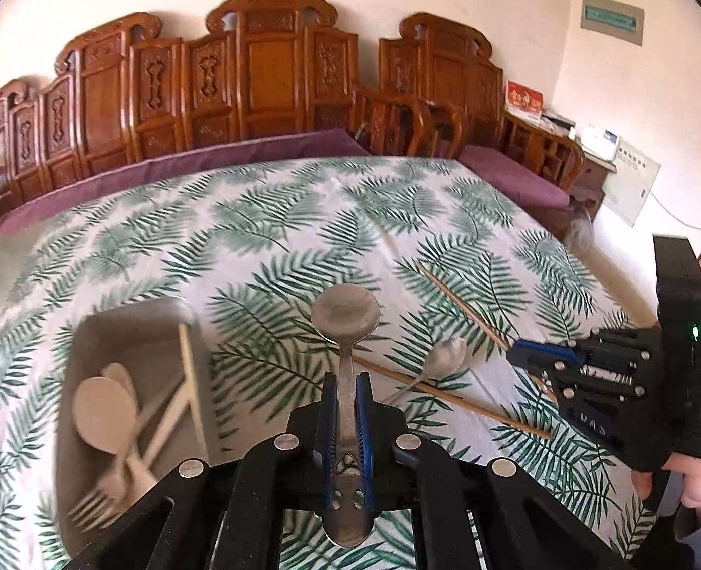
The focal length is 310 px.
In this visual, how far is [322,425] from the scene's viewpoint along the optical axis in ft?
0.274

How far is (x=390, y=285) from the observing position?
0.336 metres

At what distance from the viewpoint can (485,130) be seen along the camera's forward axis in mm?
1327

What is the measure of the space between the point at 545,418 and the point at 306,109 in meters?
1.240

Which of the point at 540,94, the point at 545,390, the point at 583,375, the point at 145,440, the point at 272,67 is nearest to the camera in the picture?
the point at 583,375

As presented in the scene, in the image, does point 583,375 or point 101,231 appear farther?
point 101,231

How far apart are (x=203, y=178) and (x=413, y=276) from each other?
43.3 centimetres

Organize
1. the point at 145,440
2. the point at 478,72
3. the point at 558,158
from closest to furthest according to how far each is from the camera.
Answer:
the point at 145,440 → the point at 558,158 → the point at 478,72

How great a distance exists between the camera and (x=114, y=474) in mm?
137

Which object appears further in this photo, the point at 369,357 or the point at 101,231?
the point at 101,231

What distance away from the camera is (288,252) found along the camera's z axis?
365 millimetres

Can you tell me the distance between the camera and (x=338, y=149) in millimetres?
990

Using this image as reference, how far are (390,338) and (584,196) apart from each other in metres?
1.626

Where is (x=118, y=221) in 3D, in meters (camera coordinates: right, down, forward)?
(-0.386, -0.114, 0.402)

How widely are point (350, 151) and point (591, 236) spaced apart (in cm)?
147.7

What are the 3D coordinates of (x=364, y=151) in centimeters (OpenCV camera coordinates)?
(4.8, -46.2, 99.4)

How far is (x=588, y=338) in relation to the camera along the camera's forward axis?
0.180 meters

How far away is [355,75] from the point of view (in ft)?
3.492

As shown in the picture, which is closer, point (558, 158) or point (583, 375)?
point (583, 375)

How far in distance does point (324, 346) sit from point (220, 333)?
3.87 inches

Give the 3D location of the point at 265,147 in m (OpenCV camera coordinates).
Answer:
(-0.295, -0.483, 0.975)

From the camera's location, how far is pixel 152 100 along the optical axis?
0.850 metres

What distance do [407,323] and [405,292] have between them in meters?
0.044
